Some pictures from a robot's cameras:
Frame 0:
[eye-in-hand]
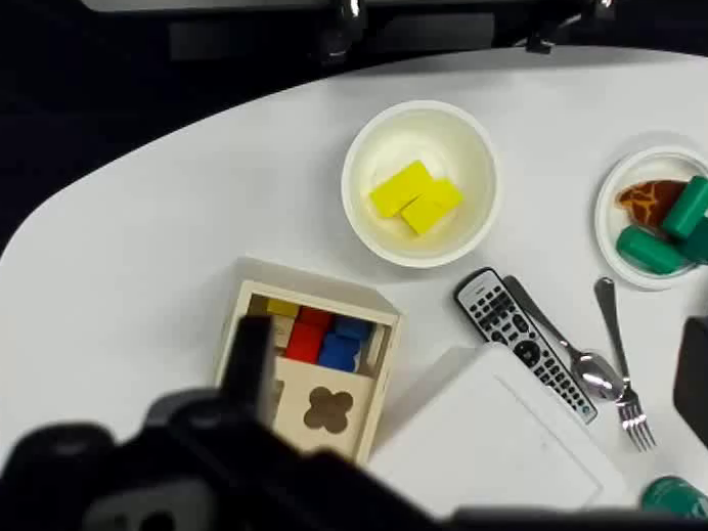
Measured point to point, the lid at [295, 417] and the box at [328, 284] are 12.7 cm apart.
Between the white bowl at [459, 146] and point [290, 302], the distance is 21.9 cm.
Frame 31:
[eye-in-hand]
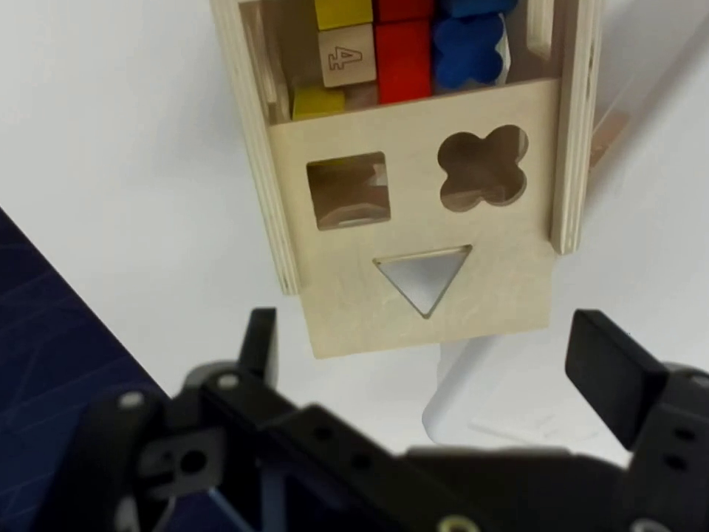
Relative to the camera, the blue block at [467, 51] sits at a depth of 28.5 cm.
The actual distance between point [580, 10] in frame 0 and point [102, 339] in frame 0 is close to 51.0 cm.
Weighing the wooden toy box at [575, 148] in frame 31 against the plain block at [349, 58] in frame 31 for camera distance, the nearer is the wooden toy box.
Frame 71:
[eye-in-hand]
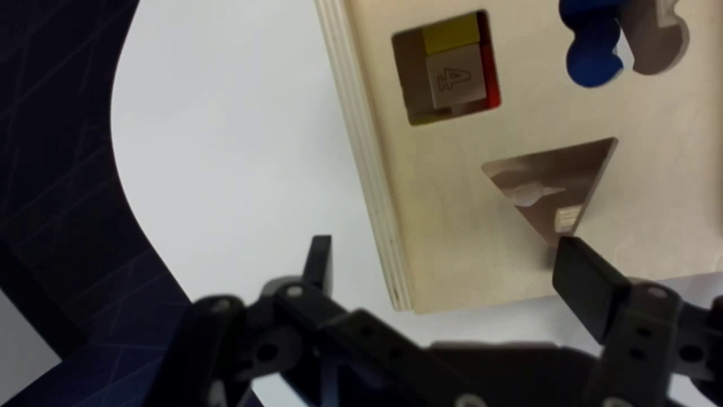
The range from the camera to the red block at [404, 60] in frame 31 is 29.4 cm.
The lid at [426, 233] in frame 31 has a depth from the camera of 26.0 cm.
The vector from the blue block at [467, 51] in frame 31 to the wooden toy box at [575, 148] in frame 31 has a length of 8.4 cm.
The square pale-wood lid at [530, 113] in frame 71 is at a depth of 16.2 cm.
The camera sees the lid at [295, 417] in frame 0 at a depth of 66.4 cm.
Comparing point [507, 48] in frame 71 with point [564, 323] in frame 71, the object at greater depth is point [564, 323] in frame 71.
